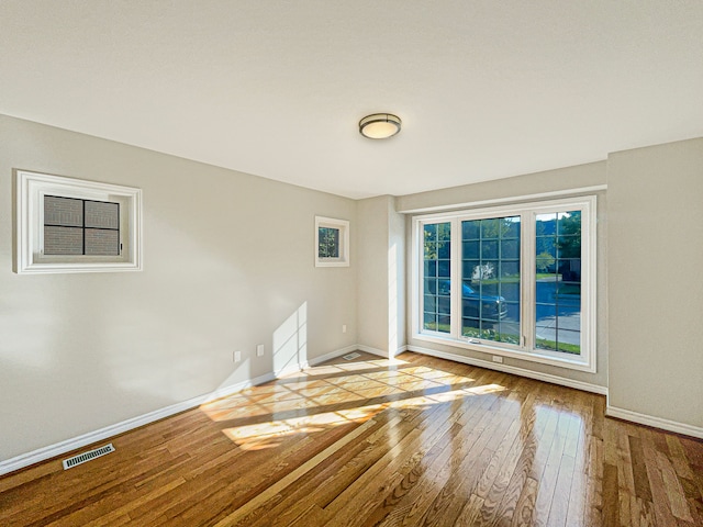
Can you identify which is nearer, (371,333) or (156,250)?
(156,250)

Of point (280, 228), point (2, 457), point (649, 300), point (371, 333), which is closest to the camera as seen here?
point (2, 457)

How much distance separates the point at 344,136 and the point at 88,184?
6.98 ft

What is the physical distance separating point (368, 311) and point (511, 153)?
9.94ft

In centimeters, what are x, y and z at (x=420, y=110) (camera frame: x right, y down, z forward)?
(47, -106, 210)

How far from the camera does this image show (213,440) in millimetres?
2561

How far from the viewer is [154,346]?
112 inches

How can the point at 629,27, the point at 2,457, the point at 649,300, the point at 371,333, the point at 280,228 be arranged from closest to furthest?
1. the point at 629,27
2. the point at 2,457
3. the point at 649,300
4. the point at 280,228
5. the point at 371,333

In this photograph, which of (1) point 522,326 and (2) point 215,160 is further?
(1) point 522,326

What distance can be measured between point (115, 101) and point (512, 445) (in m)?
3.84

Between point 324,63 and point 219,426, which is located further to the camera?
point 219,426

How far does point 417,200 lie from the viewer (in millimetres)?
4621

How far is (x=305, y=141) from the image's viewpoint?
264 cm

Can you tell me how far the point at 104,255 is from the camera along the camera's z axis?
264 centimetres

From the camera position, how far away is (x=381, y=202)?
478cm

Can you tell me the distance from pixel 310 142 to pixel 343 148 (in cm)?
33

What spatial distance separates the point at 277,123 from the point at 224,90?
0.48 m

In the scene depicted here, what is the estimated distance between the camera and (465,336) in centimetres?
453

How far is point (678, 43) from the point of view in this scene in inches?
57.7

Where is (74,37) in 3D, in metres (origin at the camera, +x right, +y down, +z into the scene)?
(-1.30, -1.06, 1.43)

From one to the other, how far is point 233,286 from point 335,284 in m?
1.69

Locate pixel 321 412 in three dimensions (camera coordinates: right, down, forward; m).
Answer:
(-0.30, 1.48, 3.03)

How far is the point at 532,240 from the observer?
392 centimetres
